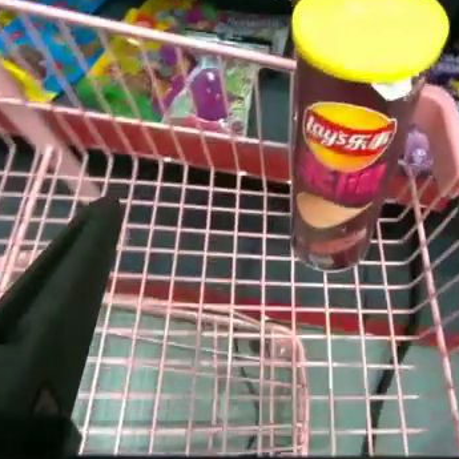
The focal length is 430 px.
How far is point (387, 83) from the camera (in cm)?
19.5
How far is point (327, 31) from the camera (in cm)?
20.1
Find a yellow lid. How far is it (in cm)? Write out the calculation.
Location: (370, 28)
Opposite edges: (293, 33), (447, 33)
Span in pixels = 447 - 293 = 154 px
True span ≈ 7.1 cm
Distance = focal length · true span / span in pixels = 430 · 7.1 / 154 = 19.8 cm
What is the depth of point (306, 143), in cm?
24.7
